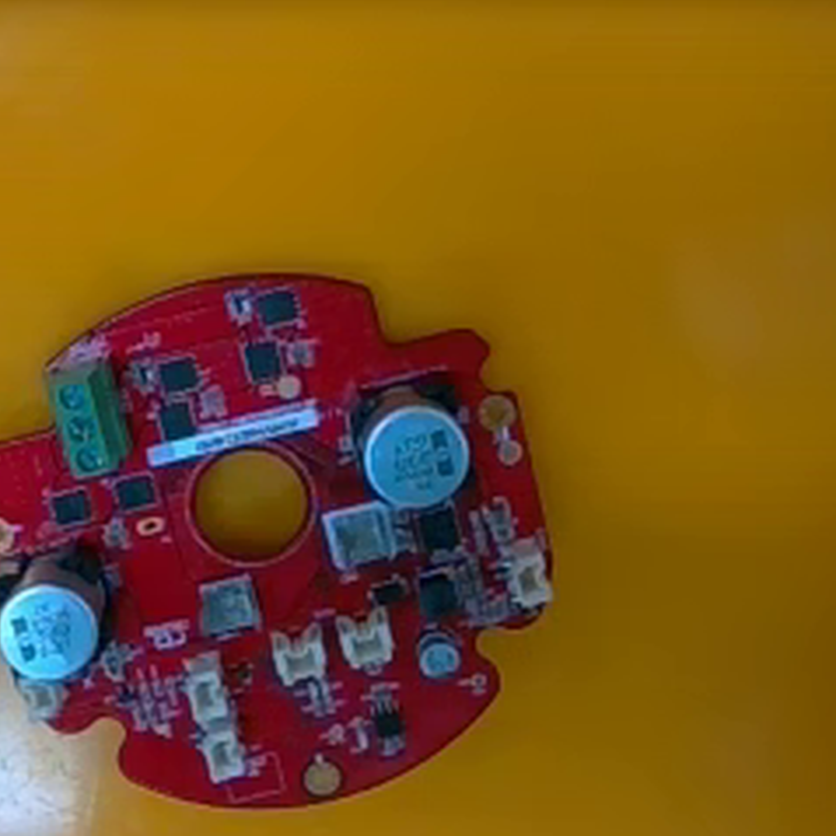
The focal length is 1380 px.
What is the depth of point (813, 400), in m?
0.228
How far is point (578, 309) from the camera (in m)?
0.222
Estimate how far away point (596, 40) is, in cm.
20.8
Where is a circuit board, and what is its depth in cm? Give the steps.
Position in the image: (253, 529)
Endpoints: (198, 286), (326, 799)
Size in pixels = √((326 − 198)² + (799 − 286)²) = 529 px
Real size ≈ 9.0 cm
Depth = focal length × real size ÷ size in pixels = 1380 × 9.0 ÷ 529 = 23.5 cm
